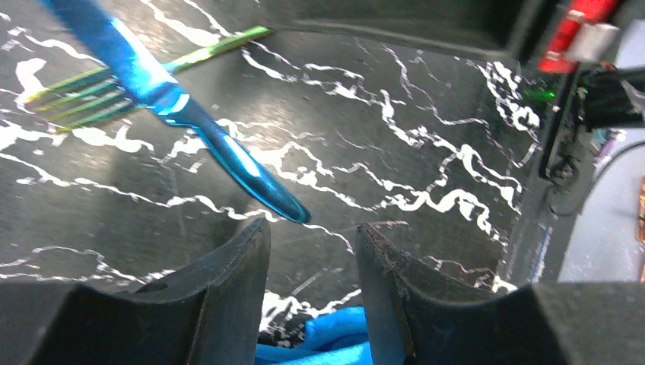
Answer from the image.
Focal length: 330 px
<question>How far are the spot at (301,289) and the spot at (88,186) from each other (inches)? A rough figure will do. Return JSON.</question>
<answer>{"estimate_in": 6}</answer>
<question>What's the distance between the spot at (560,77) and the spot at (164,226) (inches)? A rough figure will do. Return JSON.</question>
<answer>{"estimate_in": 16}</answer>
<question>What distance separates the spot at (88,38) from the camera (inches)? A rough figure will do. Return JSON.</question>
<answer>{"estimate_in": 6}</answer>
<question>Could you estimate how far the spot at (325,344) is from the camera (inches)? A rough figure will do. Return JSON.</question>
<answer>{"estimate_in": 10}</answer>
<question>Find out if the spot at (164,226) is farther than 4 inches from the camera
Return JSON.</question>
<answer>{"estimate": true}</answer>
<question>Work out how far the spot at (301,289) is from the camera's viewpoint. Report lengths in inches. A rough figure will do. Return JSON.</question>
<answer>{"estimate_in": 9}</answer>
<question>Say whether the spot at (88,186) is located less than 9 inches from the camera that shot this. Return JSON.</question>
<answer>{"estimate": true}</answer>
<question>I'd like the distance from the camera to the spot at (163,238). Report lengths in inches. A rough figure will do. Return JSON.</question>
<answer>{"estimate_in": 7}</answer>
